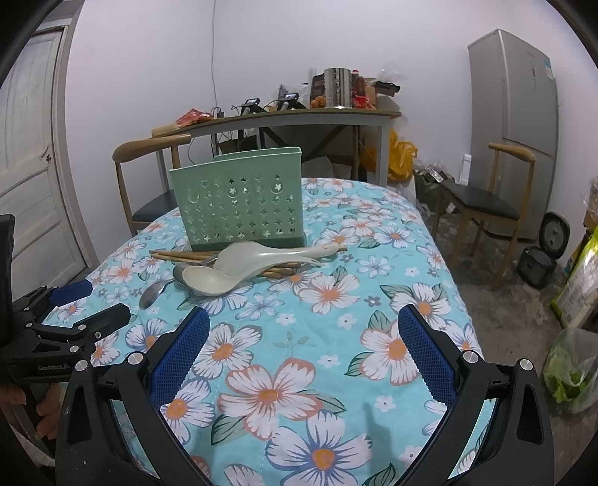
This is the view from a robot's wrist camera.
Range to pixel column 309, row 204?
1: 333 millimeters
2: 489 millimeters
3: 226 millimeters
-> 2
Range to pixel column 353, row 237?
1: 575 millimeters
2: 345 millimeters
-> 2
Range to pixel column 456, row 84?
1: 1319 millimeters
2: 2795 millimeters
-> 1
